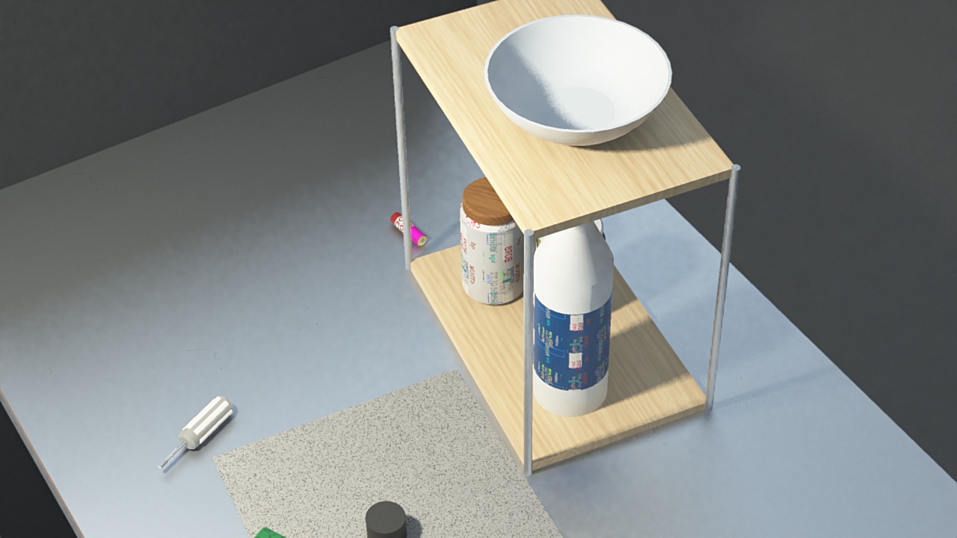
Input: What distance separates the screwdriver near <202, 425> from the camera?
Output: Looks like 5.9 ft.
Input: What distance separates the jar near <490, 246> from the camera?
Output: Looks like 6.1 ft.
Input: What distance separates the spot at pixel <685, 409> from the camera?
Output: Looks like 5.9 ft.
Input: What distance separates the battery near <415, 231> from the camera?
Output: Looks like 6.5 ft.
